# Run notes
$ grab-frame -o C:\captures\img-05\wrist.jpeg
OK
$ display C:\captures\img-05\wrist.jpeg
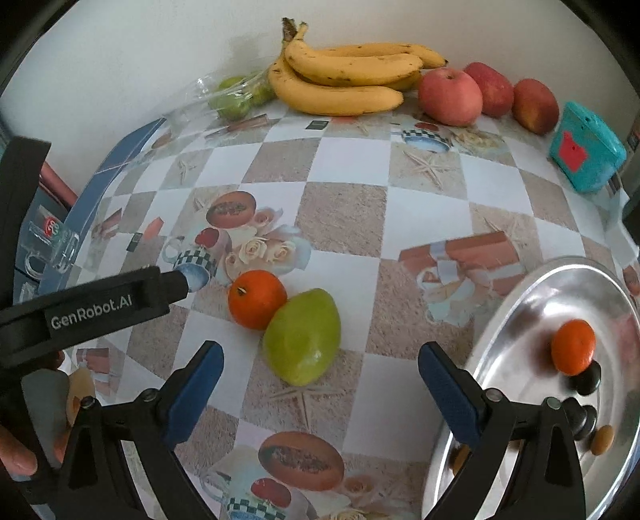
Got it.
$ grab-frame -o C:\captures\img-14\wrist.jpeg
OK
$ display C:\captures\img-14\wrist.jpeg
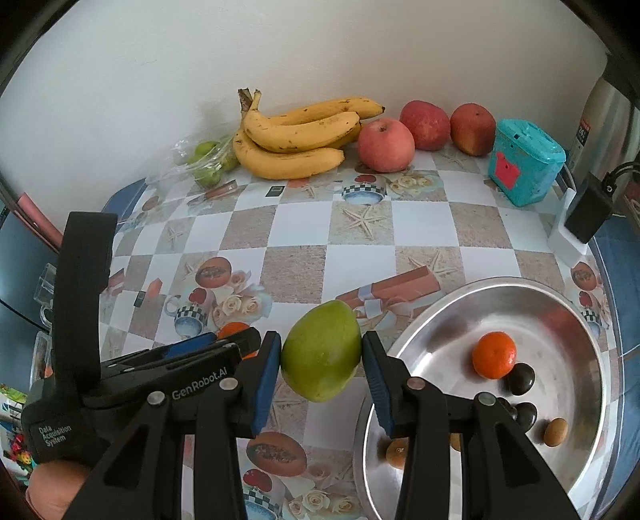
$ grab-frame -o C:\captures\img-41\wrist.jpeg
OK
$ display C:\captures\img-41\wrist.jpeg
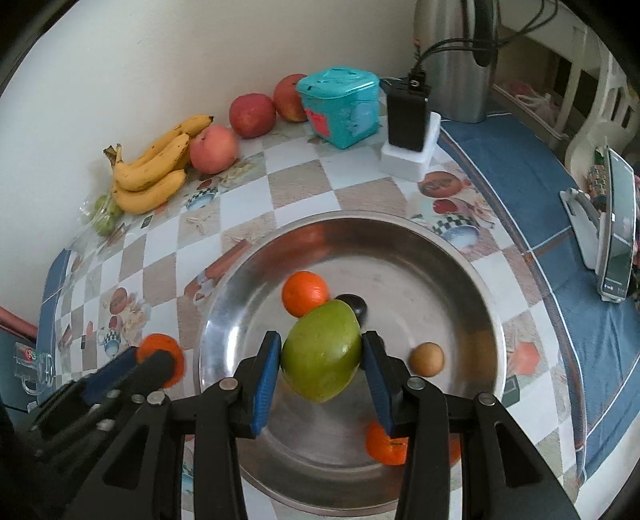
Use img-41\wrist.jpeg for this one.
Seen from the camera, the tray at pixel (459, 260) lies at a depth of 0.159 metres.
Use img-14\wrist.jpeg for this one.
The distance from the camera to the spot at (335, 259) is 0.234 metres.
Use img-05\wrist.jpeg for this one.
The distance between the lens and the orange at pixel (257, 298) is 0.132 metres.
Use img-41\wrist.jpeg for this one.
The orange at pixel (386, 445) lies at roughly 0.123 metres from the camera.
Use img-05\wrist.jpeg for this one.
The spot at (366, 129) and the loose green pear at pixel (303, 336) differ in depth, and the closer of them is the loose green pear at pixel (303, 336).
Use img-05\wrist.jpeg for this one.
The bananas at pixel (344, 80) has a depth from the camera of 0.198 metres.
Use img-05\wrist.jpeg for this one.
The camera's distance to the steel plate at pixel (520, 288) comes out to 0.099 metres.
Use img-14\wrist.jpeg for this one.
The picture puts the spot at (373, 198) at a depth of 0.263 metres.
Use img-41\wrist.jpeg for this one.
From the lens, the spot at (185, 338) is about 0.220 metres away.
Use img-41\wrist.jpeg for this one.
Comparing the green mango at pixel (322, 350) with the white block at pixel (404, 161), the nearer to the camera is the green mango.
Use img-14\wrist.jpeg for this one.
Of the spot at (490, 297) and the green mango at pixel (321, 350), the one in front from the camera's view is the green mango at pixel (321, 350).
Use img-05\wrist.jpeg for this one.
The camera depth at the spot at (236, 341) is 0.154 metres.
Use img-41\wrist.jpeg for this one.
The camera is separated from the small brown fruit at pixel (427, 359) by 0.150 metres.
